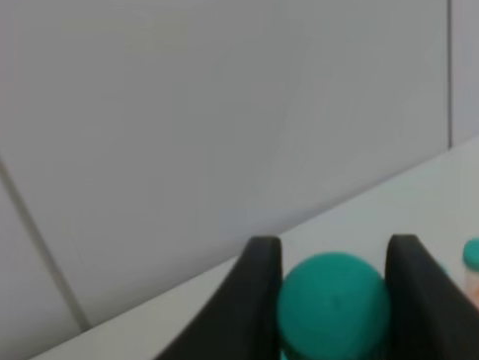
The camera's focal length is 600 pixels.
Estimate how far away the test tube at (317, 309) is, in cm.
10.2
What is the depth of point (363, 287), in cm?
10.4
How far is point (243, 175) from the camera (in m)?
0.529
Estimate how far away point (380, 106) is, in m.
0.572
